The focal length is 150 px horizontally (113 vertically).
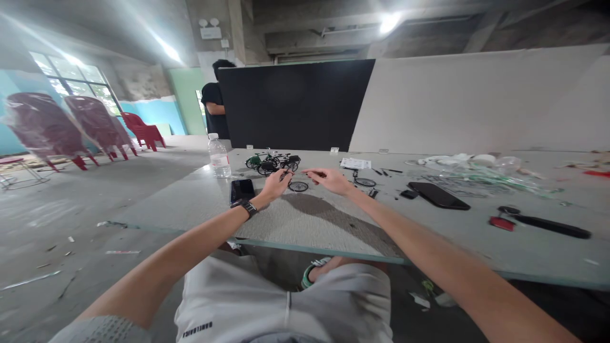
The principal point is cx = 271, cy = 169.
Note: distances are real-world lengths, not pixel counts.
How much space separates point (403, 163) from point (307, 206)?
0.690m

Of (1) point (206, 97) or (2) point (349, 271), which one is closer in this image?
(2) point (349, 271)

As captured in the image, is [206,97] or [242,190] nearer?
[242,190]

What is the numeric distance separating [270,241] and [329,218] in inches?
6.42

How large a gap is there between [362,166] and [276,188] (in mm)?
537

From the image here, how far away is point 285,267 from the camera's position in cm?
87.7

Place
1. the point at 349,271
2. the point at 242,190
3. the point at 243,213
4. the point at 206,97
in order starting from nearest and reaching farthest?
1. the point at 243,213
2. the point at 349,271
3. the point at 242,190
4. the point at 206,97

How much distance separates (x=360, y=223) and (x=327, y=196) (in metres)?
0.128

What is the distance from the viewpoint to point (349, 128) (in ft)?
2.876

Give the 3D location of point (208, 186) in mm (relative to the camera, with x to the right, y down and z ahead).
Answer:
(-232, 85, 542)

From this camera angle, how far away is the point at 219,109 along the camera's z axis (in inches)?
47.01

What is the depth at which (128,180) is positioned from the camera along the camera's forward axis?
6.582 ft

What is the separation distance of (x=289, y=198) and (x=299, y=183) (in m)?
0.104

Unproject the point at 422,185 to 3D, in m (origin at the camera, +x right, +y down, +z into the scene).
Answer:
(0.524, 0.076, 0.514)

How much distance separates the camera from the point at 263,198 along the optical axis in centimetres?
36.5

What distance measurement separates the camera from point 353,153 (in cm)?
93.6

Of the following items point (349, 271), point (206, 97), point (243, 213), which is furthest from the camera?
point (206, 97)

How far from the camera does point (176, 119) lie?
5554 mm

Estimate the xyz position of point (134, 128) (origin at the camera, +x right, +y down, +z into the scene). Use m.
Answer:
(-3.221, -1.256, 3.449)

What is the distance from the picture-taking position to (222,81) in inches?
33.96

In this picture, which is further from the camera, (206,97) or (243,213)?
(206,97)

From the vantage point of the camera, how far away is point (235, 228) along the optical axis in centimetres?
31.2

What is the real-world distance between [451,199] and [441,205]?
0.187ft
